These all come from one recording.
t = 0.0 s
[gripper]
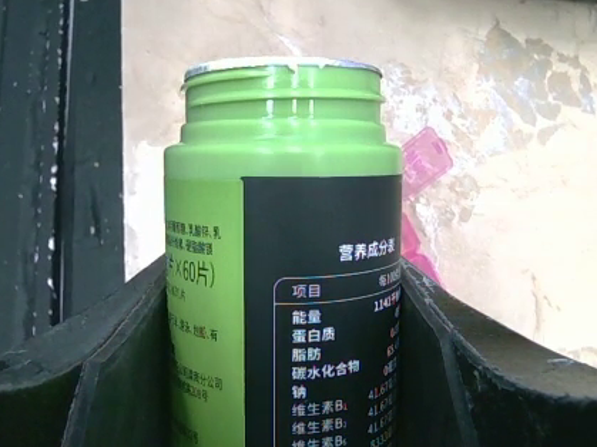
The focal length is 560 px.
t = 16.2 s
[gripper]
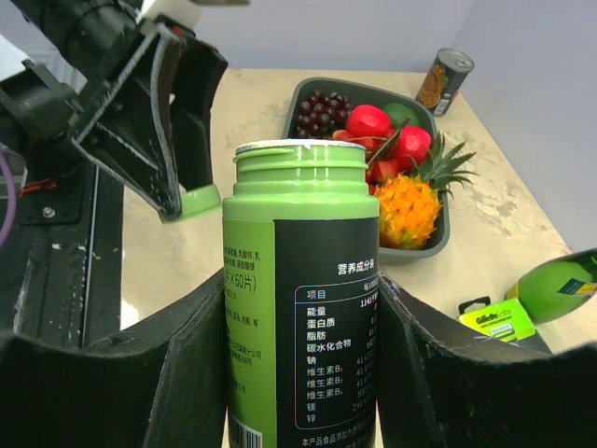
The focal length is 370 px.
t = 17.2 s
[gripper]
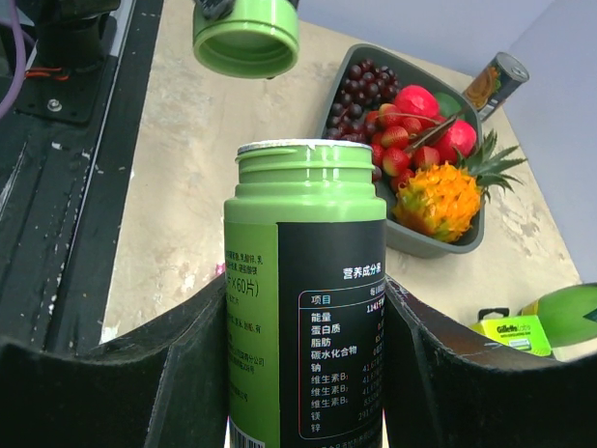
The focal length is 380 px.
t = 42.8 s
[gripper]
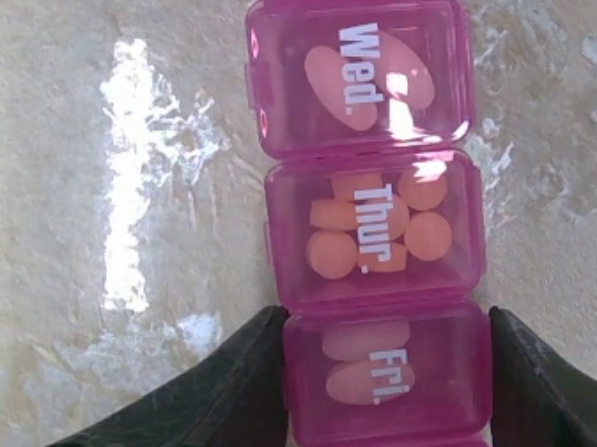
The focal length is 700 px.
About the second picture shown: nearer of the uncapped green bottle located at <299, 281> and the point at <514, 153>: The uncapped green bottle located at <299, 281>
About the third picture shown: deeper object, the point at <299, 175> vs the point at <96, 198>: The point at <96, 198>
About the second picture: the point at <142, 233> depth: 49.3 cm
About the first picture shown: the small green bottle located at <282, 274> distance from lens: 9.5 cm
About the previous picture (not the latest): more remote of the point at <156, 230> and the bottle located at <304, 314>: The point at <156, 230>
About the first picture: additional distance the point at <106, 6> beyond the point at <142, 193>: 5.8 cm
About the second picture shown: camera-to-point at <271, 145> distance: 9.6 cm
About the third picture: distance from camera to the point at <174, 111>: 49.7 cm
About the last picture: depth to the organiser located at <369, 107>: 12.5 cm
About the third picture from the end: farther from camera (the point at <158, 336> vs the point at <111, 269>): The point at <111, 269>
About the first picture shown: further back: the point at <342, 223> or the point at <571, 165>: The point at <571, 165>
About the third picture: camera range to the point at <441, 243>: 45.3 cm
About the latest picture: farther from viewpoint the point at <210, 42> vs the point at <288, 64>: The point at <210, 42>
